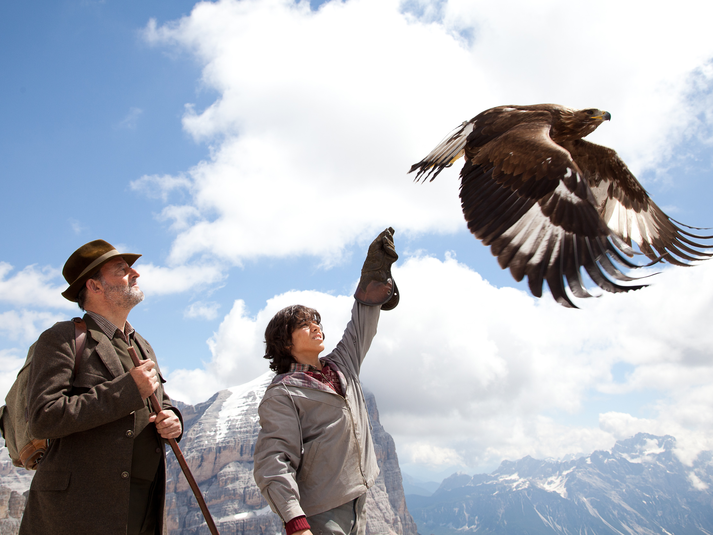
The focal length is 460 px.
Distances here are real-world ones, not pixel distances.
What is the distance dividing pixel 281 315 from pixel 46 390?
52.0 inches

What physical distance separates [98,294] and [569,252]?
2918mm

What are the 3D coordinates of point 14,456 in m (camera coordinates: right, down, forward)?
(-1.80, 0.99, 2.44)

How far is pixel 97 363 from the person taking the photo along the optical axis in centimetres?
255

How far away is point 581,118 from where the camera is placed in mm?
4244

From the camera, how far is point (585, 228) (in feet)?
9.93

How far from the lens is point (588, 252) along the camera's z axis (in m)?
2.91

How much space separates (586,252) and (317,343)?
179 centimetres

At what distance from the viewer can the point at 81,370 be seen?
2.48 m

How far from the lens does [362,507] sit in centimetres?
261

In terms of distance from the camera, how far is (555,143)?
3480 mm

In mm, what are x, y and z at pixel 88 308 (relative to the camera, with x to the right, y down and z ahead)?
(-1616, 249, 2792)

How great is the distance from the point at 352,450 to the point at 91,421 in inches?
52.7

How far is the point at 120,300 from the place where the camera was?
2795 millimetres

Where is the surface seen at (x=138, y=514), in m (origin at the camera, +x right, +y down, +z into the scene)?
(-1.19, 1.35, 2.53)

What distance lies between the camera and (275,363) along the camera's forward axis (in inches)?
118

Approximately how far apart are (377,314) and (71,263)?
75.3 inches

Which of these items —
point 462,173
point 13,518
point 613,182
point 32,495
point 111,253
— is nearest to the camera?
point 32,495

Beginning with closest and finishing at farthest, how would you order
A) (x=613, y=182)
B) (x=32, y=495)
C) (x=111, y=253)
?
(x=32, y=495)
(x=111, y=253)
(x=613, y=182)

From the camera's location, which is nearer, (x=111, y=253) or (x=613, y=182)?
(x=111, y=253)

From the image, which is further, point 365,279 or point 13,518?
point 13,518

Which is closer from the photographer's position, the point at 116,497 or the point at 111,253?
the point at 116,497

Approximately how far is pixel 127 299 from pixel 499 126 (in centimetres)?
329
